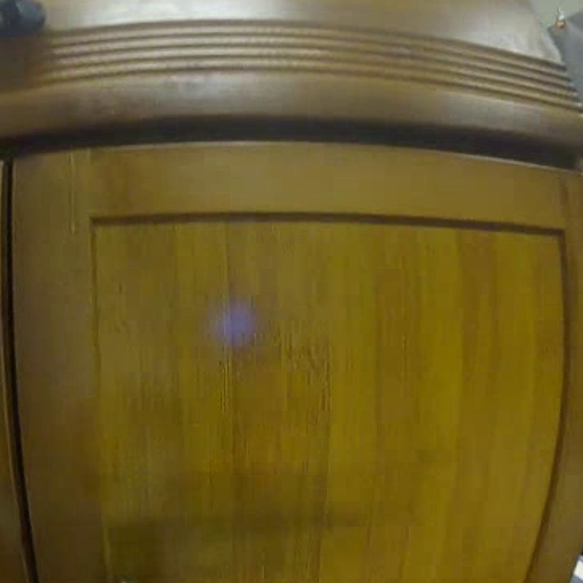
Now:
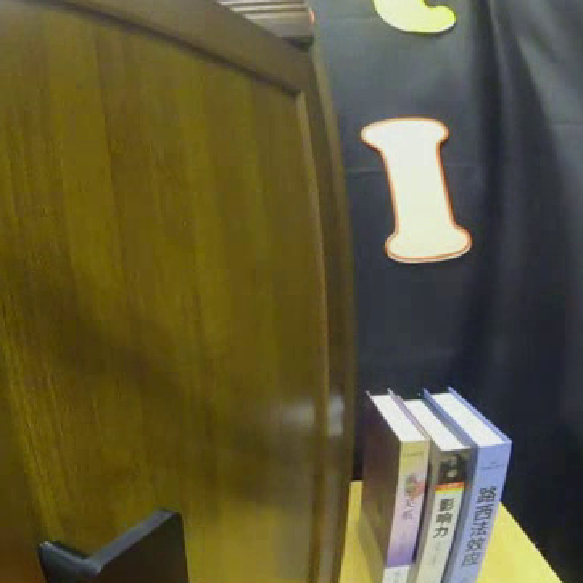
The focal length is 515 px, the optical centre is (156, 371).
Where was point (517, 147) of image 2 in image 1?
hidden
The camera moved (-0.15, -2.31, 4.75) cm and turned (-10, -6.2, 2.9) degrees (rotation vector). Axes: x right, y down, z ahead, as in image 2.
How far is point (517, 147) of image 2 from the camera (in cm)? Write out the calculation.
Match in image 1: hidden, so can't triangulate
Depth by eye ~ 59.1 cm
